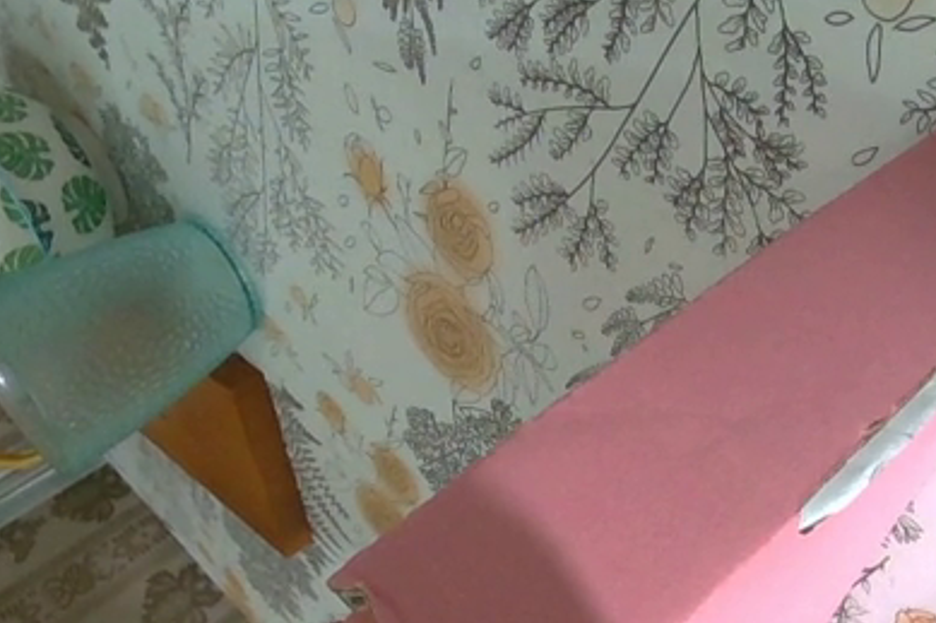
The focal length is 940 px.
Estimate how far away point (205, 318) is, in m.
0.365
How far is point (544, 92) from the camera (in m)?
0.212
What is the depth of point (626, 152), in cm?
20.5
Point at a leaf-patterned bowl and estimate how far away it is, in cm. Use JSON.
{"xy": [27, 186], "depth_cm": 37.2}
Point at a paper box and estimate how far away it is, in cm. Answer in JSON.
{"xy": [626, 578], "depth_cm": 9.5}
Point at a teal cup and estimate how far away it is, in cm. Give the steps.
Location: (87, 342)
Edge pixels: (62, 255), (173, 403)
Apparent size = √((173 - 62)² + (403 - 255)²) = 185 px
Actual size ≈ 6.8 cm
Distance from the camera = focal length × actual size / apparent size = 940 × 6.8 / 185 = 34.6 cm
